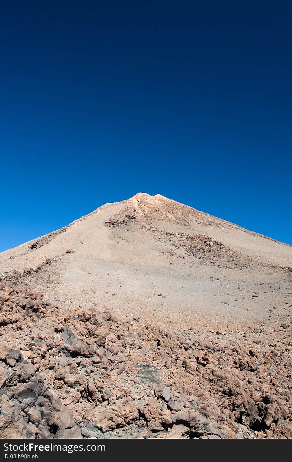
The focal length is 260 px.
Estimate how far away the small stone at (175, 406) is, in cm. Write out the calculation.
Edge pixels: (167, 403), (181, 409)
Real span ≈ 32.8 cm
Apparent span = √((181 - 167)² + (409 - 403)²) = 15 px
Depth = focal length · real span / apparent span = 260 · 32.8 / 15 = 568.5 cm
